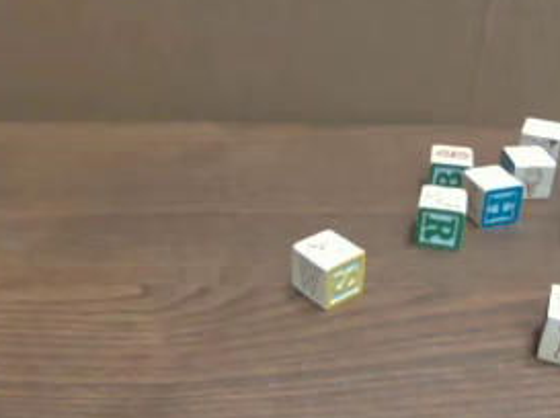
**Estimate how far from the lens the white printed cube at x=325, y=257 is. Report lengths in centimeters. Answer in JSON.**
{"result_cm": 38.0}

**Tell me how wide the white printed cube at x=325, y=257 is. Report lengths in centimeters. Answer in JSON.**
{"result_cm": 4.9}

